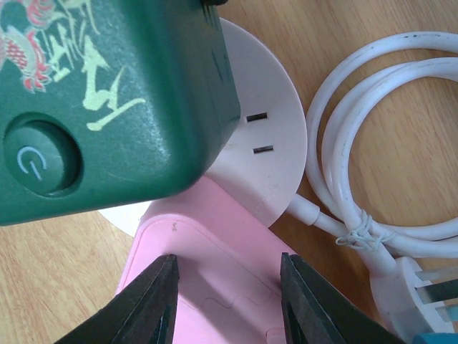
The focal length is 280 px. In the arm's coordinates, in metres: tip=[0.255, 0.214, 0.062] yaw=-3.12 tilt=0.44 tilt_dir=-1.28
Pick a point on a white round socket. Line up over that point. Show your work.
White round socket: pixel (260, 165)
Going straight down, the gripper lands at: (228, 269)
Error right in the image ≈ 0.011 m
Error up in the image ≈ 0.036 m
Image right, in the arm's axes = (cos(yaw), sin(yaw)) = (cos(-3.12), sin(-3.12)) = (-1.000, -0.022)
Image up, in the arm's axes = (-sin(yaw), cos(yaw)) = (0.022, -1.000)
Move = error right · image right + error up · image up = 0.011 · (-1.000, -0.022) + 0.036 · (0.022, -1.000) = (-0.010, -0.036) m
New position = tip + move = (0.255, 0.214) + (-0.010, -0.036) = (0.245, 0.178) m
Distance to move = √((-0.010)² + (-0.036)²) = 0.037 m
Lined up to begin with (within 0.02 m)? 0.037 ≥ 0.02, so no
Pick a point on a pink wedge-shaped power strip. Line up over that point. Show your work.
Pink wedge-shaped power strip: pixel (230, 256)
Going straight down, the gripper lands at: (228, 269)
Error right in the image ≈ 0.001 m
Error up in the image ≈ 0.006 m
Image right, in the arm's axes = (cos(yaw), sin(yaw)) = (cos(-3.12), sin(-3.12)) = (-1.000, -0.022)
Image up, in the arm's axes = (-sin(yaw), cos(yaw)) = (0.022, -1.000)
Move = error right · image right + error up · image up = 0.001 · (-1.000, -0.022) + 0.006 · (0.022, -1.000) = (-0.001, -0.006) m
New position = tip + move = (0.255, 0.214) + (-0.001, -0.006) = (0.254, 0.208) m
Distance to move = √((-0.001)² + (-0.006)²) = 0.006 m
Lined up to begin with (within 0.02 m)? 0.006 < 0.02, so yes
